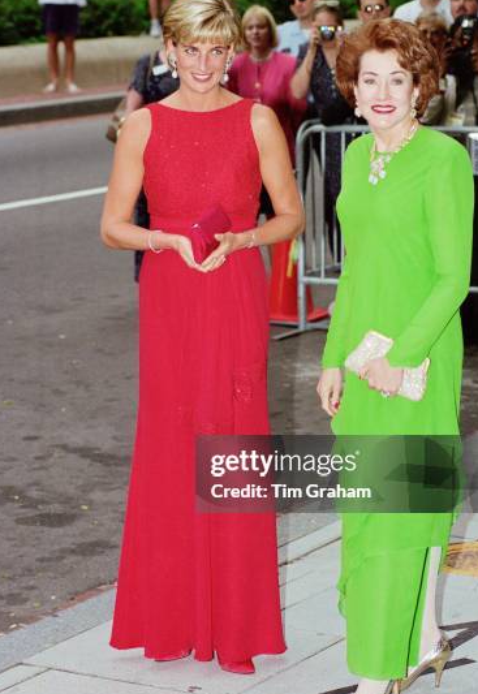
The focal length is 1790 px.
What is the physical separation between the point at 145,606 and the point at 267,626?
0.39 m

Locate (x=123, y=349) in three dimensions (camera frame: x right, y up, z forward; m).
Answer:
(-0.68, -0.02, 10.51)

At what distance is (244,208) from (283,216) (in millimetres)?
154

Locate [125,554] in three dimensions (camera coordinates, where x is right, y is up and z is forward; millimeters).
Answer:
(-354, -647, 5582)

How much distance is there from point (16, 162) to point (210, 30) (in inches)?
533

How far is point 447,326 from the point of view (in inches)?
195

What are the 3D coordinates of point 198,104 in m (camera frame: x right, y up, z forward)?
(-0.12, 0.73, 5.40)

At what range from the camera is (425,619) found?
5.14 meters

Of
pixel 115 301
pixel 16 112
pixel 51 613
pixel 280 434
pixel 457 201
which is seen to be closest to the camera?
pixel 457 201

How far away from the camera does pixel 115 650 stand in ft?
18.4

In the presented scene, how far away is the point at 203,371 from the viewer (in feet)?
17.8

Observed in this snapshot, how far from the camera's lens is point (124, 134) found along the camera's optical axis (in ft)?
17.8

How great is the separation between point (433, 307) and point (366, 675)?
1.05 meters

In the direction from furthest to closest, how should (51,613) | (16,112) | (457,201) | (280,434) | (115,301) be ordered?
1. (16,112)
2. (115,301)
3. (280,434)
4. (51,613)
5. (457,201)

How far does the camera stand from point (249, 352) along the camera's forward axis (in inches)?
215

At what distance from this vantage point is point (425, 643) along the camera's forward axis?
5.16 metres

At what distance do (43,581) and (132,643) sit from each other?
3.96ft

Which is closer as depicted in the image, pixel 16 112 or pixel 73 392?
pixel 73 392

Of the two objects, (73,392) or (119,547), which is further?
(73,392)

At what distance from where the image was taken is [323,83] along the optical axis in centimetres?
1091

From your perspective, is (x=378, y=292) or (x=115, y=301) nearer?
(x=378, y=292)

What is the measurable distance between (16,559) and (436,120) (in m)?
4.64

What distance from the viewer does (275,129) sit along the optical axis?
5.43 metres
